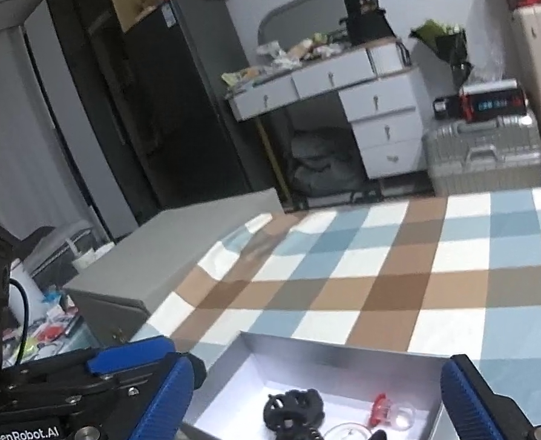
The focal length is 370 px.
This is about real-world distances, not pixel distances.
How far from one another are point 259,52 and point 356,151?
2.449 feet

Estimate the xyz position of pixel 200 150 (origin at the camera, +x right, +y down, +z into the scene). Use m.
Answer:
(-0.427, -0.419, 2.195)

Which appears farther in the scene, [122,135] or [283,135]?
[122,135]

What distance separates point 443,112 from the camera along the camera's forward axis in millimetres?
1358

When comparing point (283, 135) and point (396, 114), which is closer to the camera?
point (396, 114)

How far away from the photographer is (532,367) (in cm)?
20.8

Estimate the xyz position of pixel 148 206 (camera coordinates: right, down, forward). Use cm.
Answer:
(-96.0, -12.2, 283.1)

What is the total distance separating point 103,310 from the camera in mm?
639

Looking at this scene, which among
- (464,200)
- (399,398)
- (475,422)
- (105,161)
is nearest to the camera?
(475,422)

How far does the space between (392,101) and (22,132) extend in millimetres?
3111

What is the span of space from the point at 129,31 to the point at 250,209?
77.10 inches

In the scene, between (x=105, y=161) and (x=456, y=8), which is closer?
(x=456, y=8)

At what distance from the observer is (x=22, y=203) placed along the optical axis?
281.1 centimetres

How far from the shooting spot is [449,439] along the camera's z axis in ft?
0.553

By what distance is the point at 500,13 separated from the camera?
1.434 metres

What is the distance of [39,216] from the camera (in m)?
2.943

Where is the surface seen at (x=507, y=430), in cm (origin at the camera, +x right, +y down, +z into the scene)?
(5.4, 4.8, 6.3)

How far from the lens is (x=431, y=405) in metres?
0.214

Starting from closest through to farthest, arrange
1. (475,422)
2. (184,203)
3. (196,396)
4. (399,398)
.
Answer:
(475,422) → (399,398) → (196,396) → (184,203)

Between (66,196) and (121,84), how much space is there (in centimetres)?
135.4

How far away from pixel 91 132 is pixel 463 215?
115.81 inches

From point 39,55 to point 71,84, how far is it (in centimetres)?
56.5

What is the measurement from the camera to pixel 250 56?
226.8 centimetres
